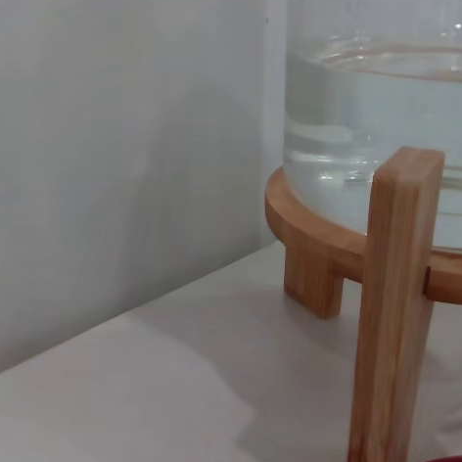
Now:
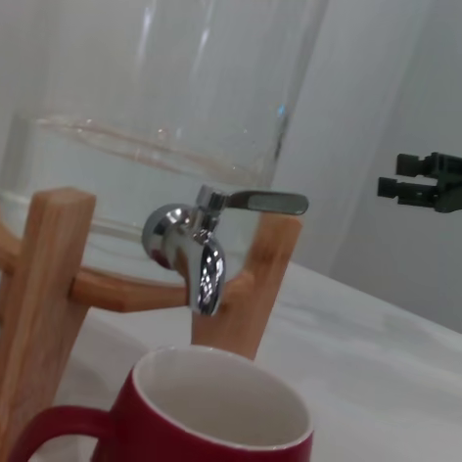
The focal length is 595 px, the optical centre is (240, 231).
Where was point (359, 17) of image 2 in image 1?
out of view
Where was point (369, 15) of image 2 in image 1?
out of view
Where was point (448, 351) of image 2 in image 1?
out of view
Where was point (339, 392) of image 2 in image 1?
out of view
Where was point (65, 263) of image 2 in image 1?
[421, 257]
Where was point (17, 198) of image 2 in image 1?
[320, 171]
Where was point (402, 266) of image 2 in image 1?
out of view
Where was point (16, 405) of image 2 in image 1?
[389, 444]
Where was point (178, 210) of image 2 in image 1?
out of view
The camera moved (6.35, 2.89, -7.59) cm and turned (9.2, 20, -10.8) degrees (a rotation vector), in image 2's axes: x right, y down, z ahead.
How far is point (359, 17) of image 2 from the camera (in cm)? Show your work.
Match in image 1: out of view, so can't triangulate
Depth by eye ≈ 102.1 cm
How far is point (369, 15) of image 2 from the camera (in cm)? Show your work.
Match in image 1: out of view, so can't triangulate
Depth by eye ≈ 105.1 cm
